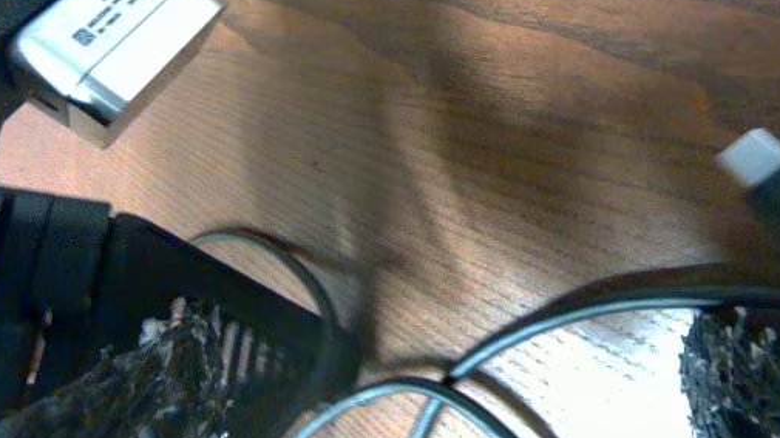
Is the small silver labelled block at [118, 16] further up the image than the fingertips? Yes.
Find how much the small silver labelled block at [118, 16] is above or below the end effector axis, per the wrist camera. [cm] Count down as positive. -5.8
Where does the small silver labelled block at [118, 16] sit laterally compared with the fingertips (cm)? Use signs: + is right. -7.5
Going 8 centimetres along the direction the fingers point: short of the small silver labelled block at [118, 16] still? No.
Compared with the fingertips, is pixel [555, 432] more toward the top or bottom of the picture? Bottom.
